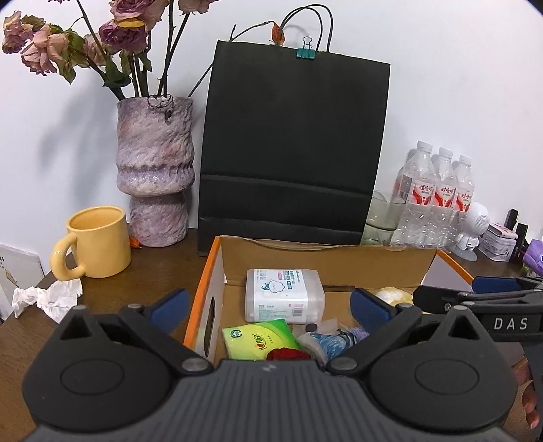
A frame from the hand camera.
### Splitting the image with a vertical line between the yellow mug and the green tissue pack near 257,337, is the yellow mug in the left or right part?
Left

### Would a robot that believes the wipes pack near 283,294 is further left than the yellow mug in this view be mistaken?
Yes

